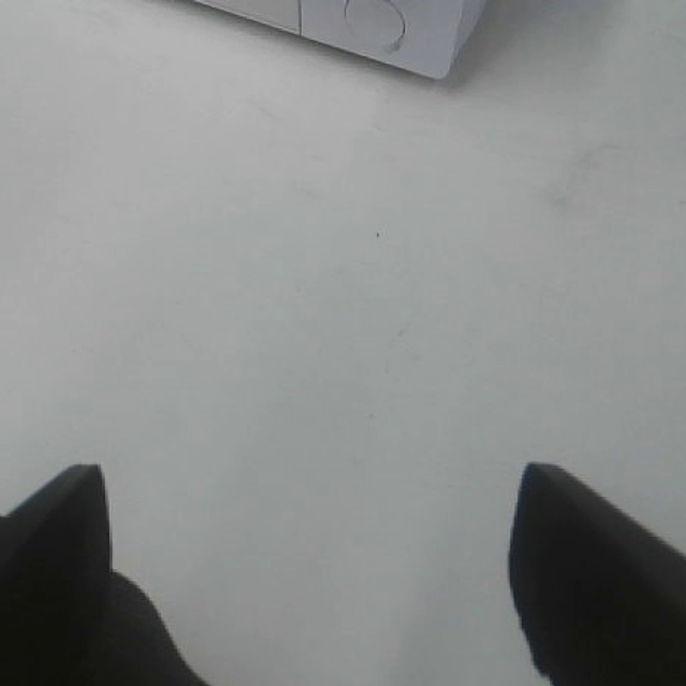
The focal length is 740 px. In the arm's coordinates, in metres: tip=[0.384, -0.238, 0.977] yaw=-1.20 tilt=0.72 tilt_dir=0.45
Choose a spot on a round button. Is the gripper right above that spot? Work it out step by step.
Round button: at (383, 28)
Spot straight below the gripper: (332, 568)
Error right in the picture: about 0.034 m
Error up in the picture: about 0.289 m
Picture right, in the arm's axes = (cos(yaw), sin(yaw)) = (cos(-1.20), sin(-1.20)) = (0.362, -0.932)
Picture up, in the arm's axes = (-sin(yaw), cos(yaw)) = (0.932, 0.362)
Move = error right * picture right + error up * picture up = 0.034 * (0.362, -0.932) + 0.289 * (0.932, 0.362) = (0.282, 0.073) m
Target = tip + move = (0.384, -0.238) + (0.282, 0.073) = (0.666, -0.165) m
Distance to move = sqrt(0.282^2 + 0.073^2) = 0.291 m
Lined up (within 0.02 m)? 0.291 >= 0.02, so no
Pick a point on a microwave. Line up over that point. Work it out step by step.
Microwave: at (416, 36)
Spot straight below the gripper: (332, 568)
Error right in the picture: about 0.052 m
Error up in the picture: about 0.281 m
Picture right, in the arm's axes = (cos(yaw), sin(yaw)) = (cos(-1.20), sin(-1.20)) = (0.362, -0.932)
Picture up, in the arm's axes = (-sin(yaw), cos(yaw)) = (0.932, 0.362)
Move = error right * picture right + error up * picture up = 0.052 * (0.362, -0.932) + 0.281 * (0.932, 0.362) = (0.281, 0.053) m
Target = tip + move = (0.384, -0.238) + (0.281, 0.053) = (0.665, -0.185) m
Distance to move = sqrt(0.281^2 + 0.053^2) = 0.286 m
Lined up before the move (within 0.02 m)? 0.286 >= 0.02, so no
